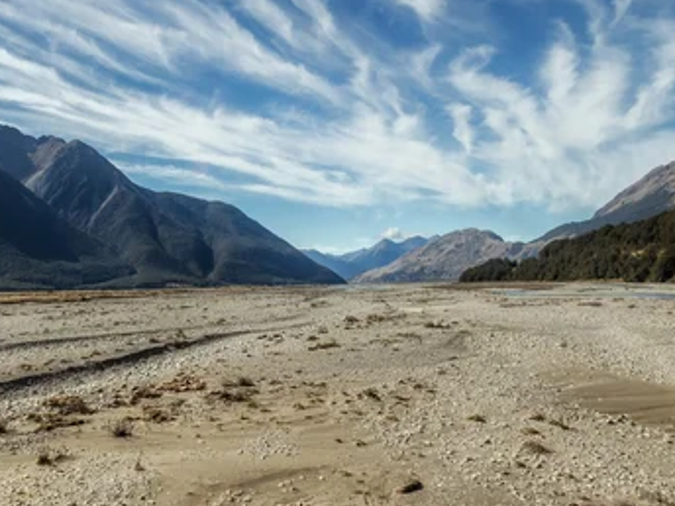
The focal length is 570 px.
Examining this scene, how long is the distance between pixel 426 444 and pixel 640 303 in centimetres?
6040

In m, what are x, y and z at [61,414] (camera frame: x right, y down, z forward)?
(-10.92, 6.46, 21.61)

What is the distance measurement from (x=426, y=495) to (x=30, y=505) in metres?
9.59

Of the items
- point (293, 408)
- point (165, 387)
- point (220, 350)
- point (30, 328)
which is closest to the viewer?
point (293, 408)

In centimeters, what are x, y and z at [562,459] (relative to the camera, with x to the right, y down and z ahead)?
(622, 586, 1680)

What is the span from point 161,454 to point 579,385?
18.3 metres

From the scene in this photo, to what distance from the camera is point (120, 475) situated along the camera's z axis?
1504cm

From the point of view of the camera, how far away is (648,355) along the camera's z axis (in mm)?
32831

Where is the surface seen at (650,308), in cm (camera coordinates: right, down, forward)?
(3083, 574, 6077)

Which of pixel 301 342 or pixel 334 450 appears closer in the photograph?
pixel 334 450

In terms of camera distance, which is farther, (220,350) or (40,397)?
(220,350)

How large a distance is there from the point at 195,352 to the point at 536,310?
40.5 m

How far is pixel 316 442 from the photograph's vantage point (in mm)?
18497

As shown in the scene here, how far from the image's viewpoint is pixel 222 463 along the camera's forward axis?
1628 cm

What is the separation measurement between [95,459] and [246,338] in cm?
3035

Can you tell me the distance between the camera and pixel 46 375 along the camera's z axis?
29.4 meters

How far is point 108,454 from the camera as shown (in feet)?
55.8

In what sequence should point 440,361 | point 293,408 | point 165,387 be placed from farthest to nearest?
point 440,361
point 165,387
point 293,408

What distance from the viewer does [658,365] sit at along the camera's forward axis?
1180 inches

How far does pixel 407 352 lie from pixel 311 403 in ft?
43.5

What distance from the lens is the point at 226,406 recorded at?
23019mm

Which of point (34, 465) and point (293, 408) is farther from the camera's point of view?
point (293, 408)

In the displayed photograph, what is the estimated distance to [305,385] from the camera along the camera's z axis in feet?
88.4
